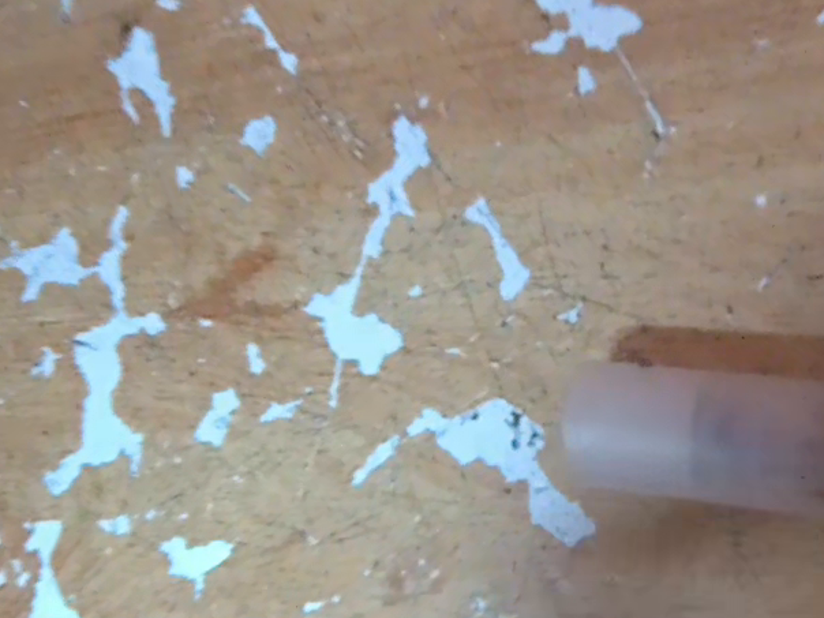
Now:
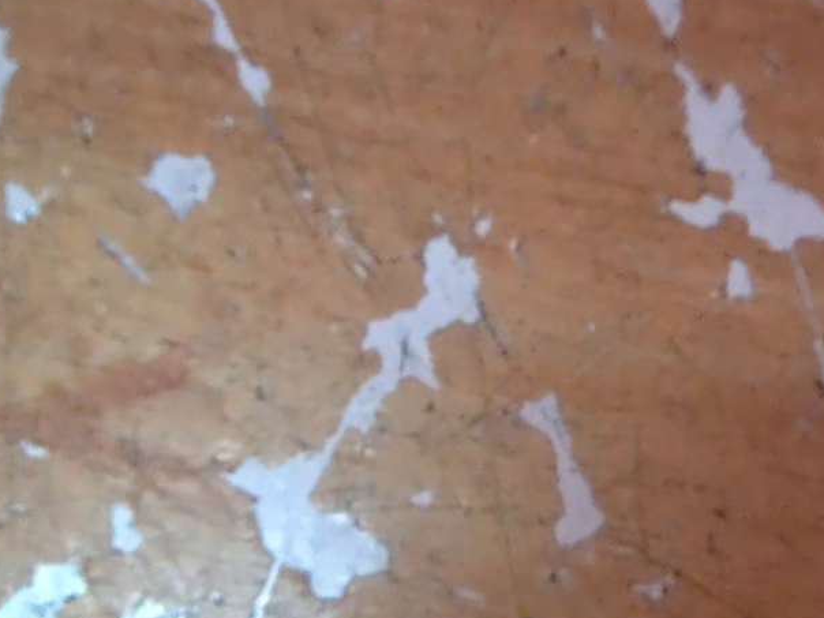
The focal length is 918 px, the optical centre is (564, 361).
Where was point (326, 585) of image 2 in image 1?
[369, 366]
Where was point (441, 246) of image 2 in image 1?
[401, 122]
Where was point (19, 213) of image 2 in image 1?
[184, 182]
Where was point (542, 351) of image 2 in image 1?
[470, 170]
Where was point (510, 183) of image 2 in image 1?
[434, 68]
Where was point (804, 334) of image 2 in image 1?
[636, 101]
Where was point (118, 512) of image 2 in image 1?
[250, 349]
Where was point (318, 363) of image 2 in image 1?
[344, 220]
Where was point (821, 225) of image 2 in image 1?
[632, 23]
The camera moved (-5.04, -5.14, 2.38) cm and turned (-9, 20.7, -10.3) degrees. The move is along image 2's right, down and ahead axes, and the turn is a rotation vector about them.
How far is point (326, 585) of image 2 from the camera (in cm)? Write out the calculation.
In image 1: (369, 366)
Lens distortion: small, but non-square pixels can throw off triangulation
Estimated depth ≈ 9.6 cm
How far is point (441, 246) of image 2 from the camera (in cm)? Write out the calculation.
In image 1: (401, 122)
Lens distortion: small, but non-square pixels can throw off triangulation
Estimated depth ≈ 9.2 cm
